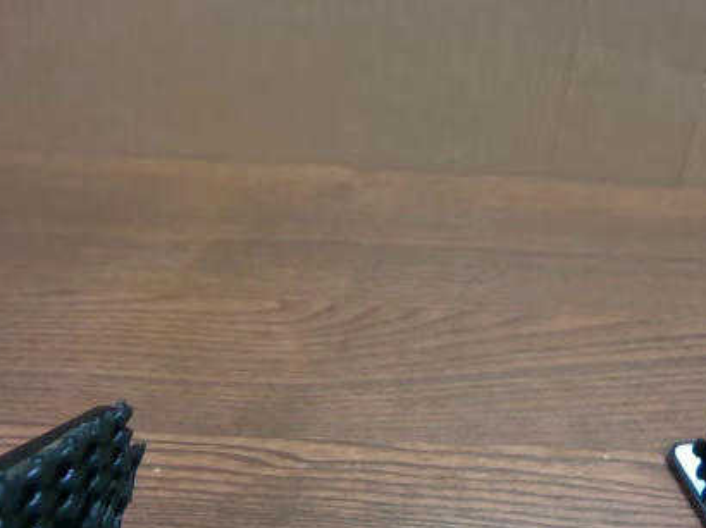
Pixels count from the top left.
[request] How far sideways, vertically and forward or back is the phone at <684, 461> from the tool tip?
[reply] Right 149 mm, then down 160 mm, then forward 140 mm.
